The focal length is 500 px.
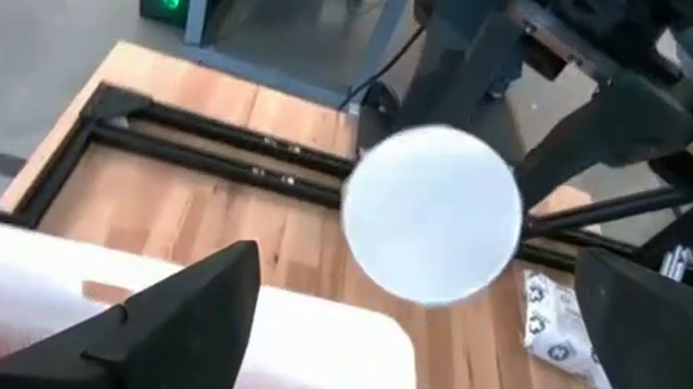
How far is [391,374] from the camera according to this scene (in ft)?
0.94

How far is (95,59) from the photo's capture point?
184.5 cm

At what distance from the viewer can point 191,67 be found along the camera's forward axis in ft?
2.31

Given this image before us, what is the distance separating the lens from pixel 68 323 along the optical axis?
0.975 ft

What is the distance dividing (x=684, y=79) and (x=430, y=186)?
0.10 metres

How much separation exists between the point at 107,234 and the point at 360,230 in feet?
1.47

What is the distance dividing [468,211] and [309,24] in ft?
6.83

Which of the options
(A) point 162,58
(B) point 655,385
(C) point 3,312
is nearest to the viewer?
(B) point 655,385

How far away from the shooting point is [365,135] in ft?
2.29

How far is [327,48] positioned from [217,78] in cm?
137.3

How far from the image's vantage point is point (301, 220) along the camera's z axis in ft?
1.97

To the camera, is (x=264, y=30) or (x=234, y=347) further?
(x=264, y=30)

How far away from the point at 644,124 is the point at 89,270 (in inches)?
10.71

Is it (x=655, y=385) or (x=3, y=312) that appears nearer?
(x=655, y=385)

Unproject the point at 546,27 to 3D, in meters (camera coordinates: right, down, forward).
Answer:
(0.071, -0.059, 0.171)

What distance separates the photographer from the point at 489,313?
605mm

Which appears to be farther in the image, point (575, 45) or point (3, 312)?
point (3, 312)

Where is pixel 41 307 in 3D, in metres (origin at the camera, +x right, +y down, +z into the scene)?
(-0.169, 0.063, 0.289)

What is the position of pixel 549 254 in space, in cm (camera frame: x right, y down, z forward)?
(28.5, 8.5, 68.7)

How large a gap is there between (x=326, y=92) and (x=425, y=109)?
1.68 meters

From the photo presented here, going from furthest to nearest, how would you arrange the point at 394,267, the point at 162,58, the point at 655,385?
the point at 162,58, the point at 394,267, the point at 655,385

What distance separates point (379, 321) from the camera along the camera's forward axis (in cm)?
29.8

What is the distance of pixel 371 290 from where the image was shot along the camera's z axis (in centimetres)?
57.2
